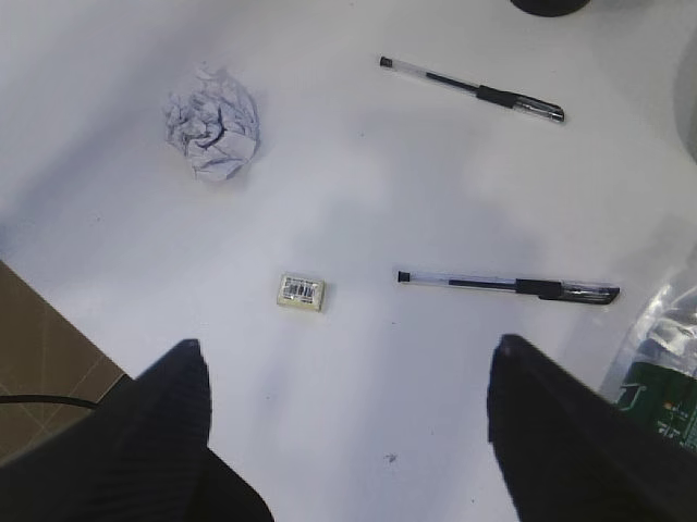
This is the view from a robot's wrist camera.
- Is the spot at pixel (x=131, y=56) more in the foreground than the spot at pixel (x=194, y=298)?
- No.
- Is the spot at pixel (x=322, y=372) more in the foreground than the spot at pixel (x=99, y=60)?
- Yes.
- How far would I have to move to get from the spot at pixel (x=194, y=298) to the spot at pixel (x=377, y=172) in a straight line in cm? Reply in plain English.
- 16.9 centimetres or so.
- Let me know the depth of the spot at pixel (x=132, y=251). (in cm) Reply in plain English.
- 41.7 centimetres or so.
- Please determine how far apart the spot at pixel (x=322, y=372) and the spot at pixel (x=131, y=56) are. (in cm) Reply in plain English.
- 32.1 centimetres or so.
- Estimate how far from the lens the spot at pixel (x=377, y=172) is. (in cm) Reply in plain English.
- Approximately 41.7 centimetres.
